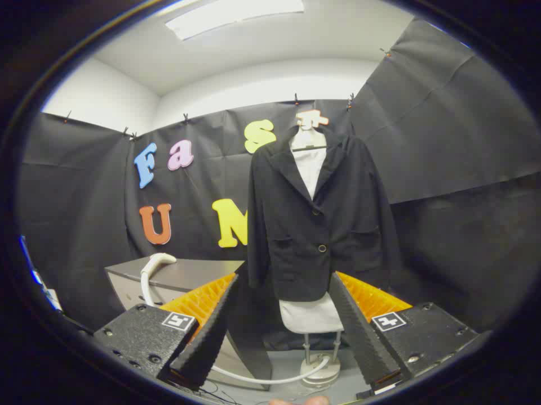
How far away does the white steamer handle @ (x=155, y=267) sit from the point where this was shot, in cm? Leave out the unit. 49.8
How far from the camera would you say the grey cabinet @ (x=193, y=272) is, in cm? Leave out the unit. 54.6
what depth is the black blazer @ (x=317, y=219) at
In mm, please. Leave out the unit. 516
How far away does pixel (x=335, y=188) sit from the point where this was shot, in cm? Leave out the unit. 52.4
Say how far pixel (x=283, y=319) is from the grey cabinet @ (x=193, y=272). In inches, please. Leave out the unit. 14.6
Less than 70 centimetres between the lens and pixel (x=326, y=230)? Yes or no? yes
